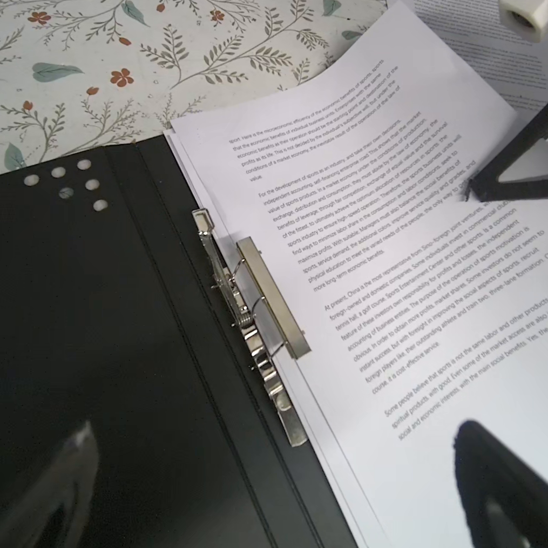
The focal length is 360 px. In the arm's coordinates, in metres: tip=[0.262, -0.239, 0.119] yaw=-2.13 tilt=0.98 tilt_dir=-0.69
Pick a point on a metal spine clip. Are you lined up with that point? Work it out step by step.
Metal spine clip: at (240, 310)
Going straight down, the gripper lands at: (234, 447)
Offset right in the image ≈ 0.000 m
Offset up in the image ≈ 0.064 m
Image right, in the arm's axes = (cos(yaw), sin(yaw)) = (cos(-2.13), sin(-2.13)) = (-0.531, -0.848)
Image up, in the arm's axes = (-sin(yaw), cos(yaw)) = (0.848, -0.531)
Move = offset right × image right + offset up × image up = 0.000 × (-0.531, -0.848) + 0.064 × (0.848, -0.531) = (0.054, -0.034) m
Goal = tip + move = (0.262, -0.239) + (0.054, -0.034) = (0.316, -0.273) m
Distance to move = √(0.054² + (-0.034)²) = 0.064 m
Lined up (within 0.02 m)? 0.064 ≥ 0.02, so no
